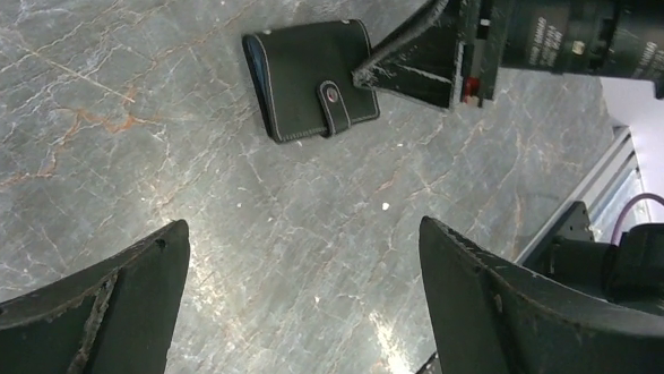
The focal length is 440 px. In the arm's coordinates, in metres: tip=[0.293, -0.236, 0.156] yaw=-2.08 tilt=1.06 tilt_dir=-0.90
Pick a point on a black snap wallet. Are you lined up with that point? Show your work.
Black snap wallet: pixel (303, 65)
Going straight down, the gripper lands at: (170, 221)
Error right in the picture: about 0.086 m
Error up in the picture: about 0.108 m
Picture right, in the arm's axes = (cos(yaw), sin(yaw)) = (cos(-2.08), sin(-2.08)) = (-0.487, -0.873)
Picture up, in the arm's axes = (-sin(yaw), cos(yaw)) = (0.873, -0.487)
Move = error right * picture right + error up * picture up = 0.086 * (-0.487, -0.873) + 0.108 * (0.873, -0.487) = (0.052, -0.128) m
Target = tip + move = (0.293, -0.236) + (0.052, -0.128) = (0.345, -0.364) m
Distance to move = sqrt(0.052^2 + (-0.128)^2) = 0.138 m
Lined up (within 0.02 m)? 0.138 >= 0.02, so no
